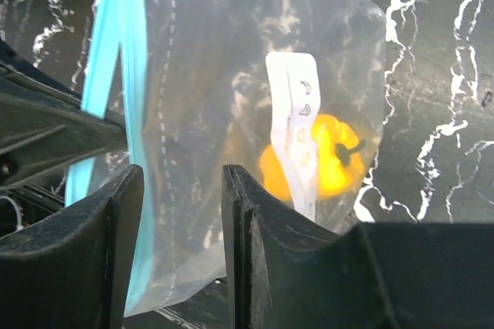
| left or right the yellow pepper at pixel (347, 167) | Right |
